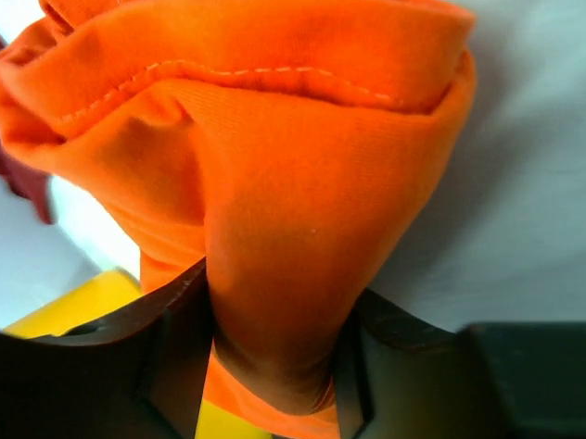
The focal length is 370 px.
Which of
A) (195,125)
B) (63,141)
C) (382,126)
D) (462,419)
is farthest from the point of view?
(63,141)

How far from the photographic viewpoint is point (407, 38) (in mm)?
66

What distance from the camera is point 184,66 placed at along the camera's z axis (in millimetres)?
86

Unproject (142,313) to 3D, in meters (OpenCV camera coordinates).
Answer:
(-0.036, 0.023, 0.086)

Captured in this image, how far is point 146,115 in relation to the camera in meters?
0.094

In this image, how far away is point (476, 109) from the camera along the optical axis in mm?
81

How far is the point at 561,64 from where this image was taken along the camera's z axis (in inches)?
2.67

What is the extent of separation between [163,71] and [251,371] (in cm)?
9.5

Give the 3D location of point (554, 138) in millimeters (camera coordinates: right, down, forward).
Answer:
(53, -17, 75)

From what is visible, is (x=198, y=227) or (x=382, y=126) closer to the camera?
(x=382, y=126)

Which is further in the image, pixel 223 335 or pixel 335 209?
pixel 223 335

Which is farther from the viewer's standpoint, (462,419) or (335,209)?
(335,209)

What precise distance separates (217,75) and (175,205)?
44 millimetres

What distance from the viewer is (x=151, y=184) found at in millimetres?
106

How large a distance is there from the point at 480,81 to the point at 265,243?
59 millimetres

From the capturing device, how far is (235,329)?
111 millimetres

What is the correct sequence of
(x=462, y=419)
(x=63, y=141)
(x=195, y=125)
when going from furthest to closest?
(x=63, y=141) > (x=195, y=125) > (x=462, y=419)

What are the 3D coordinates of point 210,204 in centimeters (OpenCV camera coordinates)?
(-2.2, -0.4, 9.6)

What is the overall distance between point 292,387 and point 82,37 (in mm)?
121

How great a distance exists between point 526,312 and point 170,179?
10.9 cm

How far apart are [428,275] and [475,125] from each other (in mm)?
53

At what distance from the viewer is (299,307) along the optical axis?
9.5cm

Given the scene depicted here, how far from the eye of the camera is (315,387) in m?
0.123
